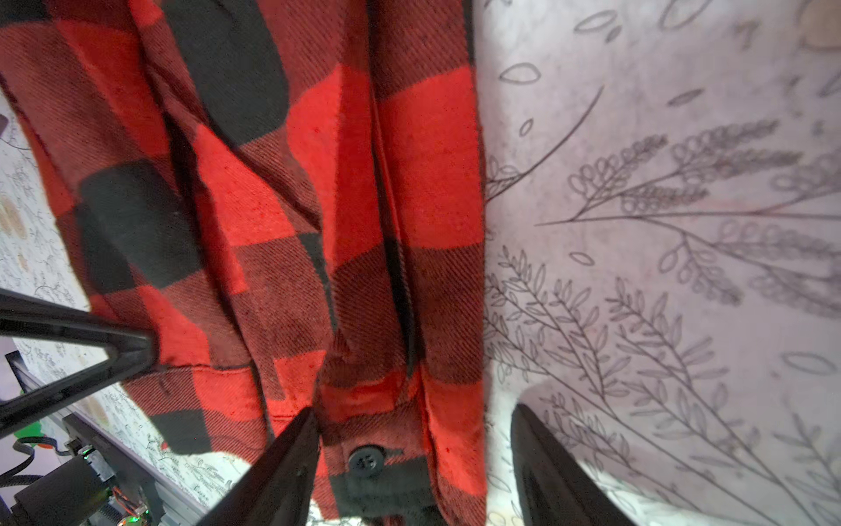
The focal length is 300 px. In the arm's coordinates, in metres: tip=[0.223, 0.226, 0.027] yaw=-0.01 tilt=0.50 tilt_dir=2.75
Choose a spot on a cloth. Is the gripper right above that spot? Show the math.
Cloth: pixel (255, 141)
Spot straight below the gripper: (415, 419)
Gap right in the image ≈ -0.053 m
Gap up in the image ≈ 0.081 m
Image right, in the arm's axes = (cos(yaw), sin(yaw)) = (cos(-0.01), sin(-0.01)) = (1.000, -0.010)
Image up, in the arm's axes = (-sin(yaw), cos(yaw)) = (0.010, 1.000)
Move = gap right × image right + gap up × image up = -0.053 × (1.000, -0.010) + 0.081 × (0.010, 1.000) = (-0.052, 0.082) m
Target = tip + move = (0.223, 0.226) + (-0.052, 0.082) = (0.171, 0.308) m
Length of the move = √((-0.052)² + 0.082²) = 0.097 m
Lined up (within 0.02 m)? 0.097 ≥ 0.02, so no
